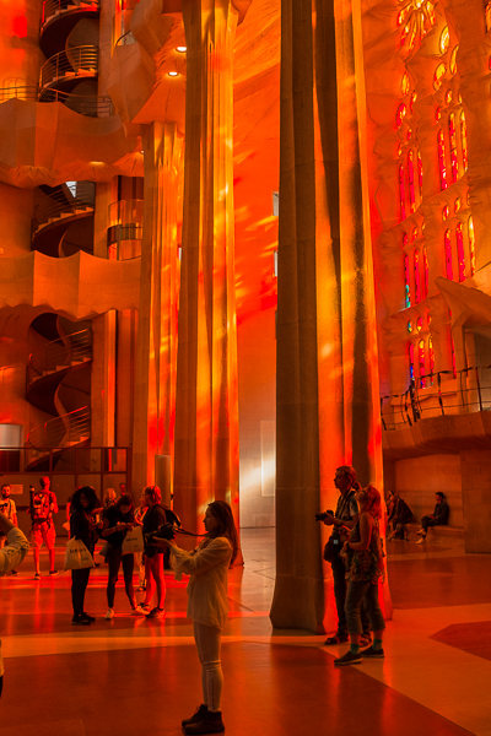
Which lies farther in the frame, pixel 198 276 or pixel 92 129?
pixel 92 129

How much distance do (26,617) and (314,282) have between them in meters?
4.94

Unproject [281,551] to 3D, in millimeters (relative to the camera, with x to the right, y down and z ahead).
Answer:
(396, 2006, 8070)

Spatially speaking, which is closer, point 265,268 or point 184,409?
point 184,409

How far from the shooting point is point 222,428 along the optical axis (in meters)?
14.6

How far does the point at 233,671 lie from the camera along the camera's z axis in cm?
572

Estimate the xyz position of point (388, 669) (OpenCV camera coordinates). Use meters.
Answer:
(1.11, 2.34, 5.74)

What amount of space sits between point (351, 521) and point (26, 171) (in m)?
23.6

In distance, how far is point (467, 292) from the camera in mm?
18953

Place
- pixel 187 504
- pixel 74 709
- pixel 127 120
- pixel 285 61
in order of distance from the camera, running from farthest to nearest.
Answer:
pixel 127 120 > pixel 187 504 > pixel 285 61 > pixel 74 709

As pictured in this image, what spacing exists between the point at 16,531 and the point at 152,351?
16.9m

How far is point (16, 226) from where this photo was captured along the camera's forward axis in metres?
28.8

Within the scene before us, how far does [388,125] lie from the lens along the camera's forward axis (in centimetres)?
2686

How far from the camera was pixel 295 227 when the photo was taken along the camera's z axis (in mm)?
8602

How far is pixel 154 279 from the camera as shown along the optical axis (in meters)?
20.5

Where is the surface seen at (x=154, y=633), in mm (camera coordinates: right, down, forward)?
(-900, 2616, 7266)

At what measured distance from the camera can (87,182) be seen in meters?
30.1

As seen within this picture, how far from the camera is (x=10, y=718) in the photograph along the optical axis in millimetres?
4559

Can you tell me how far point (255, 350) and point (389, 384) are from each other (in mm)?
4952

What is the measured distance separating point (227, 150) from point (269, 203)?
37.6 ft

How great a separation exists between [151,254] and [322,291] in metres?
12.9

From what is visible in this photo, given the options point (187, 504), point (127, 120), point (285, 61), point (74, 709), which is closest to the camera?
point (74, 709)

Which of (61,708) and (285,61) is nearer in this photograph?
(61,708)
